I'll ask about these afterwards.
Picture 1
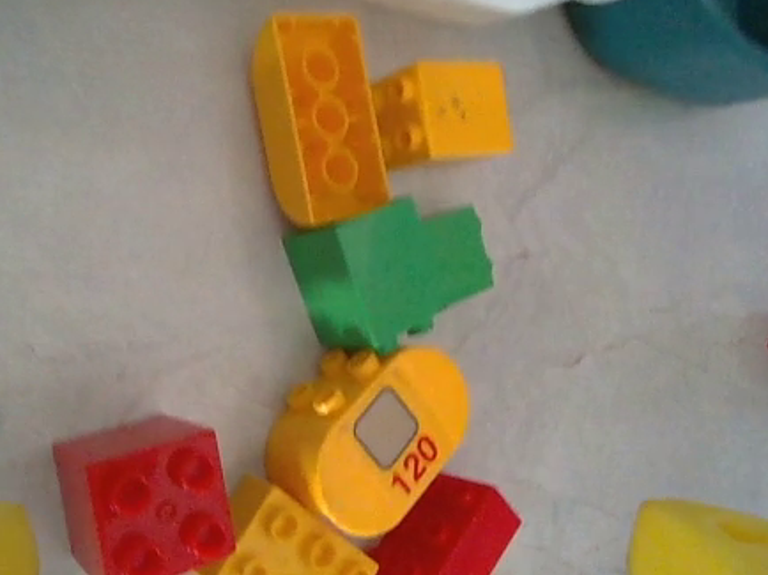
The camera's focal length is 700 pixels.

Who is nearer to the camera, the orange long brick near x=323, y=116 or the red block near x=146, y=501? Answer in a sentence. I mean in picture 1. The red block is the nearer one.
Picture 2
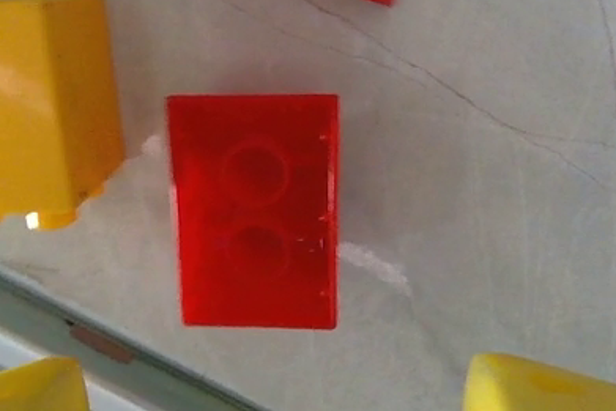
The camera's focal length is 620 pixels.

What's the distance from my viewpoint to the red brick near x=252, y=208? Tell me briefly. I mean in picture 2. Roughly 11.7cm from the viewpoint.
